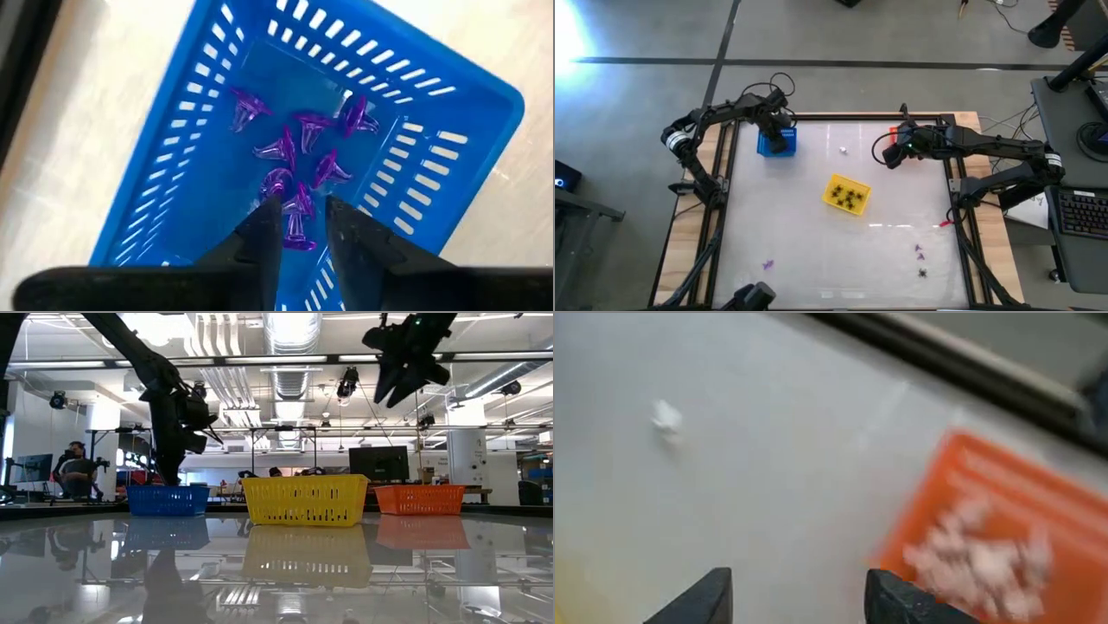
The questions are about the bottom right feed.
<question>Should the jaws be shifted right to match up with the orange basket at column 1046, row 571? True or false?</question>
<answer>True.</answer>
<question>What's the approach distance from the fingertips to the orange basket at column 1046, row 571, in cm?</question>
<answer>16.9</answer>
